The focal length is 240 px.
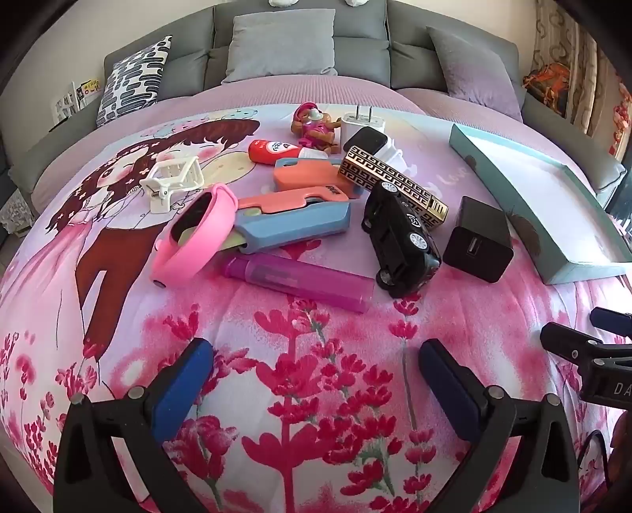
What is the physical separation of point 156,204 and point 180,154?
0.102m

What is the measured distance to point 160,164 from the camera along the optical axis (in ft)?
0.583

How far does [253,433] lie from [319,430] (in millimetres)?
27

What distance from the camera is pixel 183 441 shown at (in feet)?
0.241

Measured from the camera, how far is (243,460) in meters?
0.071

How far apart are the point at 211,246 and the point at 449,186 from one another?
20.8 centimetres

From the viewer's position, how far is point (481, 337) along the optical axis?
0.105 metres

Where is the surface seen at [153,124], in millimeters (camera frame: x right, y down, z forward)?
(-408, -371, 425)

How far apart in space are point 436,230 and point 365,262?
0.066m

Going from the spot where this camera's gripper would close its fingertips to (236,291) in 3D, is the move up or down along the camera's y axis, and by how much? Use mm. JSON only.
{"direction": "up", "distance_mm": 24}

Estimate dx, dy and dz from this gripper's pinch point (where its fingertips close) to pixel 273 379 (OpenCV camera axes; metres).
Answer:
(-0.017, 0.011, -0.035)

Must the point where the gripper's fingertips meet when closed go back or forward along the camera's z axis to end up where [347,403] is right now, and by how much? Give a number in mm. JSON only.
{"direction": "back", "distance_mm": 42}

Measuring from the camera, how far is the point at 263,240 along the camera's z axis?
0.121 metres

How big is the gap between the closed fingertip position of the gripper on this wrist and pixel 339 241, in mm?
58

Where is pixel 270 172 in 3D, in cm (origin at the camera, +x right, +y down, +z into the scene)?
(-4.0, -8.8, 20.1)

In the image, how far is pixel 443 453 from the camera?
0.233 ft

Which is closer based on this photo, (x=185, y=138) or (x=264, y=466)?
(x=264, y=466)

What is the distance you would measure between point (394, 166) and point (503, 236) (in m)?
0.094

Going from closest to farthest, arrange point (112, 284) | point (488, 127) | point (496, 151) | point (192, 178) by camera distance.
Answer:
point (112, 284), point (192, 178), point (496, 151), point (488, 127)

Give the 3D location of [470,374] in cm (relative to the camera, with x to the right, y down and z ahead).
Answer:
(5.7, 3.8, 7.0)

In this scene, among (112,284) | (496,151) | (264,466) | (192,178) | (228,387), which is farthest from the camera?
(496,151)

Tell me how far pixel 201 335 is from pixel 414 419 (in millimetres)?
106

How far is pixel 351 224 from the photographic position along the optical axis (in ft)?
0.517

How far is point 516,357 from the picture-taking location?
94 millimetres

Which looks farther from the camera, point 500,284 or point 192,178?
point 192,178

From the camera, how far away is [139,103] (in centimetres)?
61.3

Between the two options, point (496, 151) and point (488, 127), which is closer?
point (496, 151)
